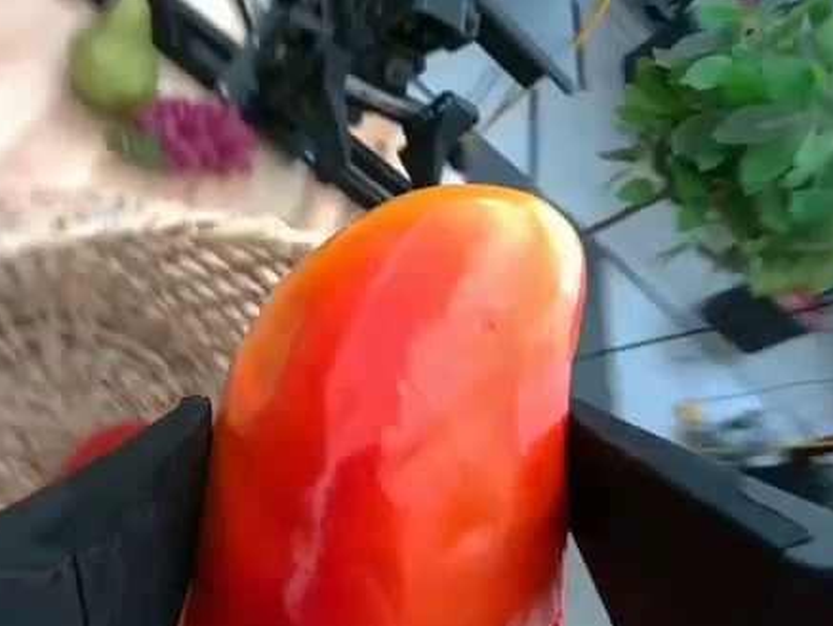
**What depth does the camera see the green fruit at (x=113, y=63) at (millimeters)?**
497 millimeters.

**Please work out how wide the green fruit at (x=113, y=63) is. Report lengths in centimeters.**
7.0 centimeters.

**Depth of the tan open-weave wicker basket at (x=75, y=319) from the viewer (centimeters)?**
42.0 centimeters.

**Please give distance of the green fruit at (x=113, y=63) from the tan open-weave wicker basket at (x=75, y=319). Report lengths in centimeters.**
22.0 centimeters.

